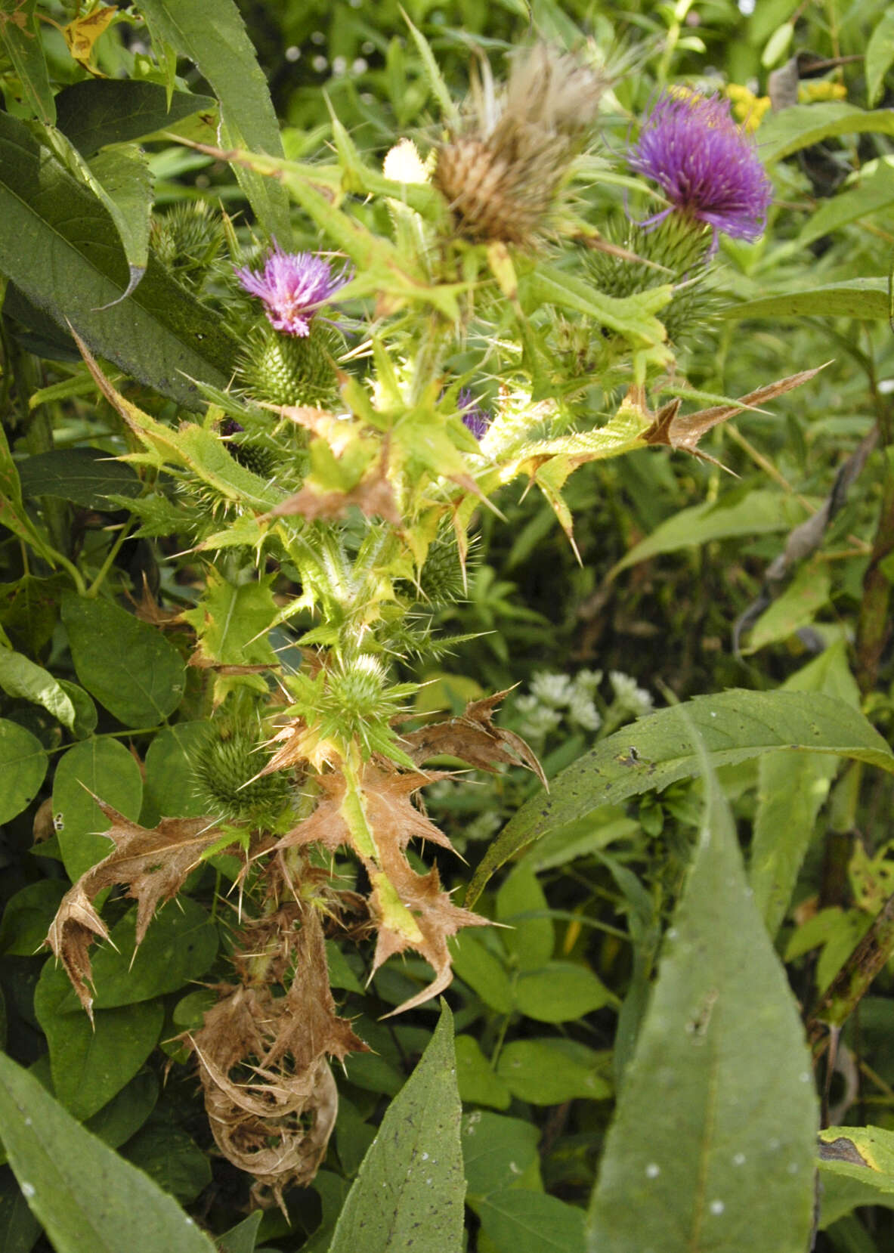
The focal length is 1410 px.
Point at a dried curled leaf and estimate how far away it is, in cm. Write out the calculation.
Location: (274, 1058)
Edges: (264, 1201), (289, 904)
Size in pixels = √((289 − 264)² + (1201 − 904)²) = 298 px
Actual size ≈ 6.8 cm
Depth = focal length × actual size / size in pixels = 1410 × 6.8 / 298 = 32.2 cm
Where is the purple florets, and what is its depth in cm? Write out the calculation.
Location: (703, 165)
Edges: (655, 104), (760, 232)
Size in pixels = √((760 − 655)² + (232 − 104)²) = 166 px
Actual size ≈ 3.8 cm
Depth = focal length × actual size / size in pixels = 1410 × 3.8 / 166 = 32.3 cm
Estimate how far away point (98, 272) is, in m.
0.333
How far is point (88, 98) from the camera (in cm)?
34.9
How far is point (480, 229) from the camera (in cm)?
25.8
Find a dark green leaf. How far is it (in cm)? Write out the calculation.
Location: (91, 1044)
Edges: (43, 969), (122, 1087)
Size in pixels = √((122 − 43)² + (1087 − 969)²) = 142 px
Actual size ≈ 3.4 cm
Depth = focal length × actual size / size in pixels = 1410 × 3.4 / 142 = 33.8 cm
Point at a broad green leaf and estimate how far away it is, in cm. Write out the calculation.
Location: (794, 795)
Edges: (766, 927), (834, 645)
Size in pixels = √((834 − 766)² + (927 − 645)²) = 290 px
Actual size ≈ 9.5 cm
Depth = focal length × actual size / size in pixels = 1410 × 9.5 / 290 = 46.2 cm
